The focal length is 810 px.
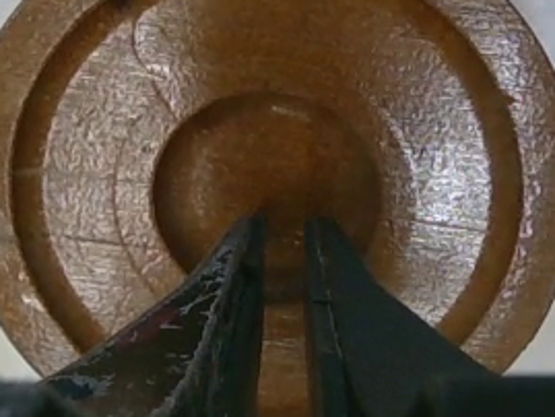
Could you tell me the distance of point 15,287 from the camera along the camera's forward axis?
15.3 centimetres

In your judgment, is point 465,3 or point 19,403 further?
point 465,3

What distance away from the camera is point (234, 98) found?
0.14 m

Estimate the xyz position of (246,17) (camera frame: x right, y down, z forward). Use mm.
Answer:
(-5, -32, 135)

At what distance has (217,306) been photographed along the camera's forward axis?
0.335ft

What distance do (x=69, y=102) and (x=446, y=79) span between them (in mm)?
66

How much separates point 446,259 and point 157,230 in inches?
2.09

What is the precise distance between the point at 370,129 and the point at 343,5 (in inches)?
0.88

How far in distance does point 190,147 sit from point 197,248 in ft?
0.07

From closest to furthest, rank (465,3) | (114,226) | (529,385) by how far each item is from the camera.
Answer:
(529,385) → (465,3) → (114,226)

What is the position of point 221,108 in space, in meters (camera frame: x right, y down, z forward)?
(-0.010, -0.018, 0.143)

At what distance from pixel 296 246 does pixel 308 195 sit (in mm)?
11

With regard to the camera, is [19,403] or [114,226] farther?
[114,226]

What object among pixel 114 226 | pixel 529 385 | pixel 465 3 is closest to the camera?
pixel 529 385

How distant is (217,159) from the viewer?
0.15 meters

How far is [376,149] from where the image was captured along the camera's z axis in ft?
0.47

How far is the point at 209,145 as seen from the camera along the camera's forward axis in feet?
0.48

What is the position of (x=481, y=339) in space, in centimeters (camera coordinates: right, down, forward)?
(3.8, 2.4, 15.3)

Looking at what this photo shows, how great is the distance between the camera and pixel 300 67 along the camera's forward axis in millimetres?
138

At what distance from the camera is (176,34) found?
137 mm

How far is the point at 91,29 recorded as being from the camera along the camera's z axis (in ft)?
0.45

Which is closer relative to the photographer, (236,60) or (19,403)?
(19,403)
